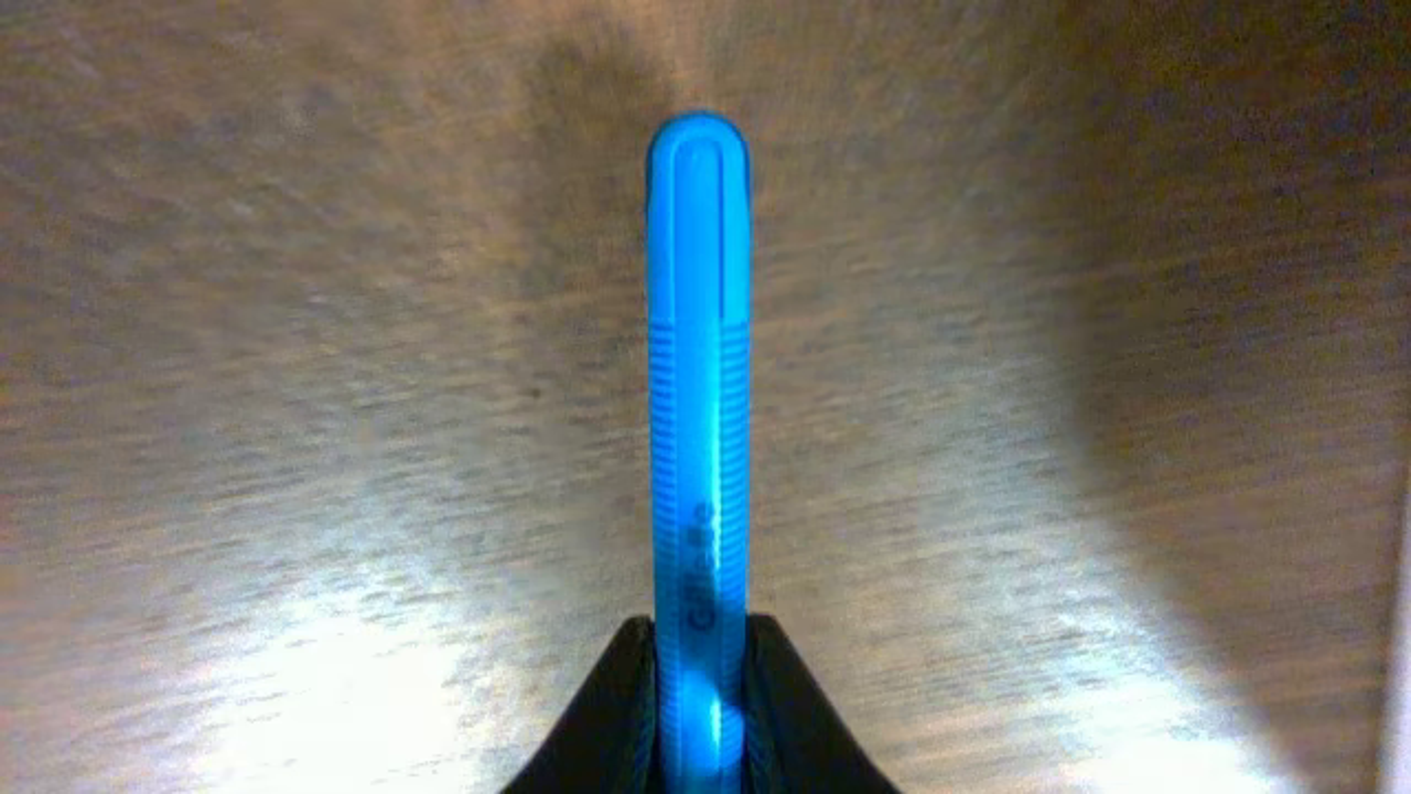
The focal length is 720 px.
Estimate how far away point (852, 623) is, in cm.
10.8
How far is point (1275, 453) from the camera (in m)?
0.10
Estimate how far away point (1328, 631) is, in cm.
10.9
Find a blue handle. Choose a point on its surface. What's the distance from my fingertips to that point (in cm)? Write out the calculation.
Where the fingertips would meet: pixel (700, 650), depth ≈ 9.5 cm
Blue handle: pixel (697, 166), depth ≈ 6.8 cm
Ahead = object depth − fingertip depth = 6.8 − 9.5 = -2.7 cm
Right of the fingertips ≈ 0.0 cm
Down from the fingertips ≈ -5.6 cm
Straight-line distance = √(ahead² + right² + down²) = √((-2.7)² + 0.0² + (-5.6)²) = 6.2 cm
